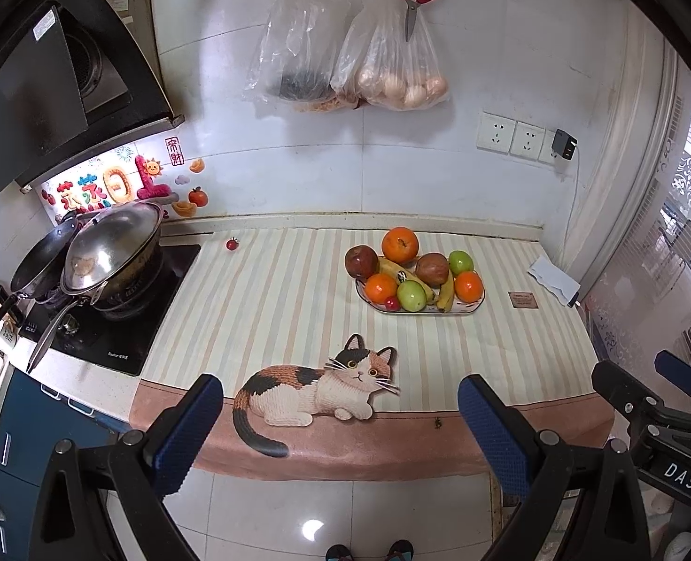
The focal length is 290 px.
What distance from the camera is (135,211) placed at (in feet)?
1.800

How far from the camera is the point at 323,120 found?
55.8cm

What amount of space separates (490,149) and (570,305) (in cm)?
43.0

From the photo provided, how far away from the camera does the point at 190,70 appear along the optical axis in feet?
1.442

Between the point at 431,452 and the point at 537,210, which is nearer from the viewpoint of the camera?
the point at 431,452

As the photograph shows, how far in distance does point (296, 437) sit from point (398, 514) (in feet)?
2.793

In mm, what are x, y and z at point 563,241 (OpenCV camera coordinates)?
(617, -117, 645)

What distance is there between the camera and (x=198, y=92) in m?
0.483

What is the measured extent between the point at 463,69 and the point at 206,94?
54.8 centimetres

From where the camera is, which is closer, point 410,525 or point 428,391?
point 428,391

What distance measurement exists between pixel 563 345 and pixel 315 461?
0.556 meters

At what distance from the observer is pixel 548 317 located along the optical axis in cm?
54.5

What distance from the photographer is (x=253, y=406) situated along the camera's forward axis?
43.1cm

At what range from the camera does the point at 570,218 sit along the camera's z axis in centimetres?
60.8

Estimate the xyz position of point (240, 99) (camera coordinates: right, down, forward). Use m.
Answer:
(-0.225, -0.397, 0.510)

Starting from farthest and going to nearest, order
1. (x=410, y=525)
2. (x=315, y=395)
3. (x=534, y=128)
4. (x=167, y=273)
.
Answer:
(x=410, y=525)
(x=167, y=273)
(x=534, y=128)
(x=315, y=395)

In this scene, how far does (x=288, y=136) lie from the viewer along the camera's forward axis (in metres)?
0.586

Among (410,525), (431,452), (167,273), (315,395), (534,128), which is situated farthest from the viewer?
(410,525)

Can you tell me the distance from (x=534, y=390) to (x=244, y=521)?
1129mm

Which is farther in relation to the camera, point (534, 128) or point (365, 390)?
point (534, 128)

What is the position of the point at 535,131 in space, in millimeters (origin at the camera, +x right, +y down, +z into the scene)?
(450, -358, 510)

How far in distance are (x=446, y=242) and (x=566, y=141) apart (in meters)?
0.421

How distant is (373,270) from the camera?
0.561 m
